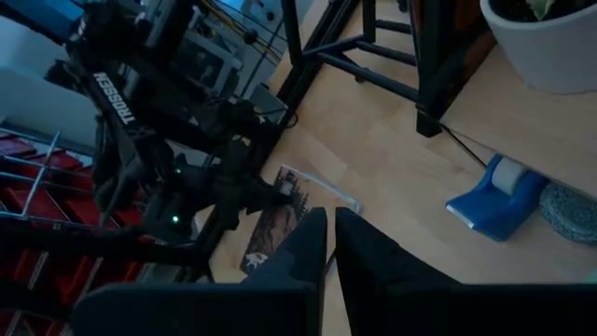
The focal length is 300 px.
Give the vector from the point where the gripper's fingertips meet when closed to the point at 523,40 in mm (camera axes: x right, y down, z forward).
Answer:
(109, -87, 50)

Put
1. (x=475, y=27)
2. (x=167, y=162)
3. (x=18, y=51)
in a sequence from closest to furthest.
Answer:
1. (x=475, y=27)
2. (x=167, y=162)
3. (x=18, y=51)

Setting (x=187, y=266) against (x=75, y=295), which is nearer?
(x=187, y=266)

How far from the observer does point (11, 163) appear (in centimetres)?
209.8

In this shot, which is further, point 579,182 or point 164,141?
point 164,141

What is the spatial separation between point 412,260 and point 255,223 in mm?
618

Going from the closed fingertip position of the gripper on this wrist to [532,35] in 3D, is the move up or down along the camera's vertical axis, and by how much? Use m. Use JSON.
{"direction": "up", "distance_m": 0.087}

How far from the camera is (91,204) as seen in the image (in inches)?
91.72

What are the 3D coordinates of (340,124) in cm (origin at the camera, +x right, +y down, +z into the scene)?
(7.5, -8.4, 55.9)

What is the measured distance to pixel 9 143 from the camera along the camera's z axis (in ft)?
7.421

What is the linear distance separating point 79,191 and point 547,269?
283.9 centimetres

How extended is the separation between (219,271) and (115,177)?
53.3 cm

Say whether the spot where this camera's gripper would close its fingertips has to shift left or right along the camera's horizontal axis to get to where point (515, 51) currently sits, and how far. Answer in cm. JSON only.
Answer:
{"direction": "right", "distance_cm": 11.6}

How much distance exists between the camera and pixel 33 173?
2163mm

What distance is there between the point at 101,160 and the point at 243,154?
0.740 meters

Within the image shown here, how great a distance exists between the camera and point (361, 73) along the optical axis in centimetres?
39.4

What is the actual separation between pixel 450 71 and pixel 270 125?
48.4 centimetres

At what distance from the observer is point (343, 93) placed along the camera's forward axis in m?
0.577

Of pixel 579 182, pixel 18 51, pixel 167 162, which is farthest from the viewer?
pixel 18 51

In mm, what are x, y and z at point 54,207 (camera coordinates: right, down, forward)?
(-1719, 264, 2092)

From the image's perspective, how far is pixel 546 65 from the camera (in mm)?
168

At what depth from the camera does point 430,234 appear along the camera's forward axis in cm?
37.3

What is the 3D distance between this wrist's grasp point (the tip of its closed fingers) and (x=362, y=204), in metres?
0.368

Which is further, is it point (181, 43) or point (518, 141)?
point (181, 43)

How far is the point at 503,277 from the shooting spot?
305 millimetres

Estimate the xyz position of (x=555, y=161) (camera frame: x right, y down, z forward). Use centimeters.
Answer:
(15.6, -0.5, 18.2)

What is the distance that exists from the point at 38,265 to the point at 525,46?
281.1cm
